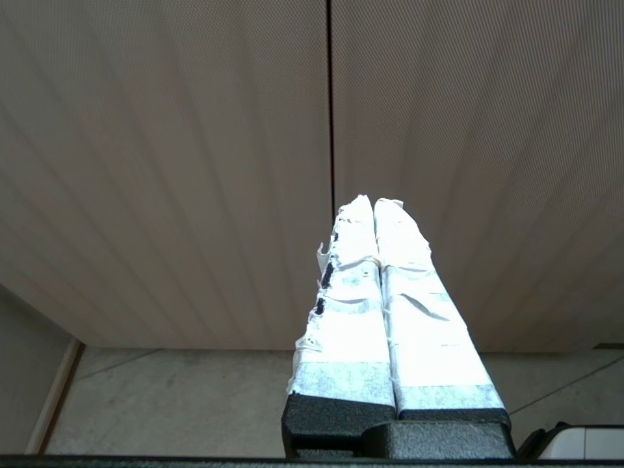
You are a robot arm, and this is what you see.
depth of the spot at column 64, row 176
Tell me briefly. Close to 37.5 cm.
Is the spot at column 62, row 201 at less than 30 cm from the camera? no
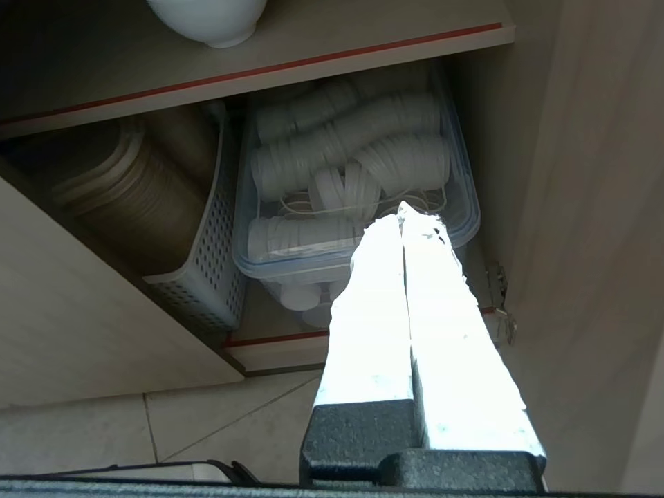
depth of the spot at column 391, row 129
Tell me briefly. Close to 62.8 cm.
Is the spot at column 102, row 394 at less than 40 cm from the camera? no
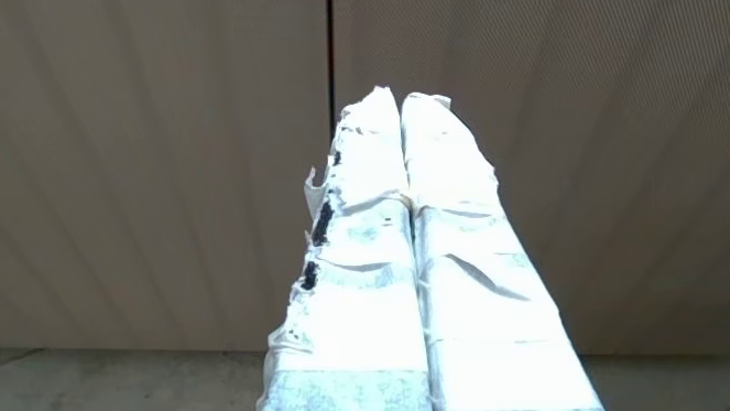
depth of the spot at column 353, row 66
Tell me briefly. Close to 35.4 cm.
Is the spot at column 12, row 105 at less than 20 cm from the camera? no
